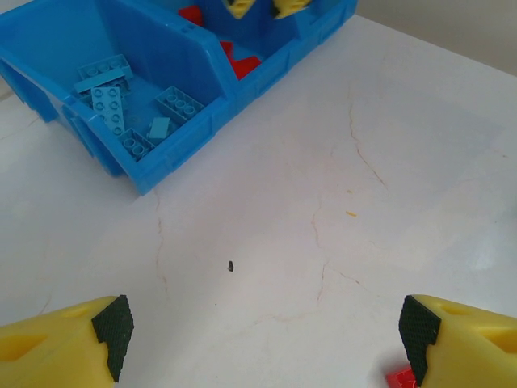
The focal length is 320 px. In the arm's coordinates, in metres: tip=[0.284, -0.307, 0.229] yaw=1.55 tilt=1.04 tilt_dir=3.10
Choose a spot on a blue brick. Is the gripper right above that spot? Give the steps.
Blue brick: pixel (107, 103)
Where the gripper would land: (256, 374)
Offset right in the image ≈ -0.178 m
Offset up in the image ≈ 0.275 m
Image right, in the arm's axes = (cos(yaw), sin(yaw)) = (cos(1.55), sin(1.55)) = (0.021, 1.000)
Image up, in the arm's axes = (-sin(yaw), cos(yaw)) = (-1.000, 0.021)
Move = offset right × image right + offset up × image up = -0.178 × (0.021, 1.000) + 0.275 × (-1.000, 0.021) = (-0.279, -0.172) m
Goal = tip + move = (0.284, -0.307) + (-0.279, -0.172) = (0.005, -0.479) m
Length of the move = √((-0.279)² + (-0.172)²) = 0.328 m
Lined up (within 0.02 m)? 0.328 ≥ 0.02, so no
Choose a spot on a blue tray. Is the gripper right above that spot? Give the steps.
Blue tray: pixel (51, 38)
Where the gripper would land: (256, 374)
Offset right in the image ≈ -0.249 m
Offset up in the image ≈ 0.345 m
Image right, in the arm's axes = (cos(yaw), sin(yaw)) = (cos(1.55), sin(1.55)) = (0.021, 1.000)
Image up, in the arm's axes = (-sin(yaw), cos(yaw)) = (-1.000, 0.021)
Move = offset right × image right + offset up × image up = -0.249 × (0.021, 1.000) + 0.345 × (-1.000, 0.021) = (-0.350, -0.242) m
Goal = tip + move = (0.284, -0.307) + (-0.350, -0.242) = (-0.066, -0.549) m
Length of the move = √((-0.350)² + (-0.242)²) = 0.426 m
Lined up (within 0.02 m)? 0.426 ≥ 0.02, so no
